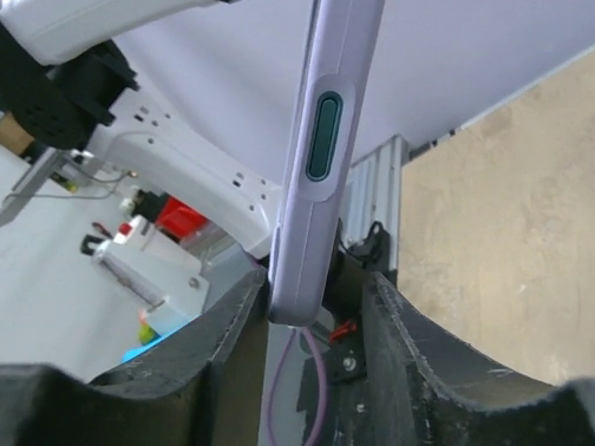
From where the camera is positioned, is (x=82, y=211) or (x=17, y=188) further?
(x=82, y=211)

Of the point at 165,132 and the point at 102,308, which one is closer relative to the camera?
the point at 165,132

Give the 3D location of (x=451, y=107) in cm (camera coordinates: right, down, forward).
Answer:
(21.9, -16.4, 71.7)

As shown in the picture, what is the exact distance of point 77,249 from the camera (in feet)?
9.377

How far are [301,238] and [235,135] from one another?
742mm

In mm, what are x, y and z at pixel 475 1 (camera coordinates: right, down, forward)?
(217, -270, 610)

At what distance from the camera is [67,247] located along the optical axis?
282.7 centimetres

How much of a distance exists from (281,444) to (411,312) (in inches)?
19.40

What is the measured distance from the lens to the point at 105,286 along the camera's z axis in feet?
9.425

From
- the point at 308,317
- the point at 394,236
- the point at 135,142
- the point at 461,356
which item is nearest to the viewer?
the point at 461,356

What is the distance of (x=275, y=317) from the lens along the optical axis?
12.4cm

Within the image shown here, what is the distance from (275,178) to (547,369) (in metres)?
0.578

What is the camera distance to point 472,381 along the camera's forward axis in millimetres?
70

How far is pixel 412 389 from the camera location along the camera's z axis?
0.067 m

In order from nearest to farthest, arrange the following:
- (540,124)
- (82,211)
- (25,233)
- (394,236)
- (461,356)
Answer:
(461,356) < (540,124) < (394,236) < (25,233) < (82,211)

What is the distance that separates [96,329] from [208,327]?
2866 millimetres

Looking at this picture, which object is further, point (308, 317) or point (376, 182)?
point (376, 182)

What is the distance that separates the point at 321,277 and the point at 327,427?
1.437 feet

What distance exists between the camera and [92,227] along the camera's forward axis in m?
2.990

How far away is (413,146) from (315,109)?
707 millimetres

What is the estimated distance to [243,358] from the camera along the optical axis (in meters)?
0.090

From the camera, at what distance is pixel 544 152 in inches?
20.67

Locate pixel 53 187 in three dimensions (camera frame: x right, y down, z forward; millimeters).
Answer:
(-1386, -206, 2968)
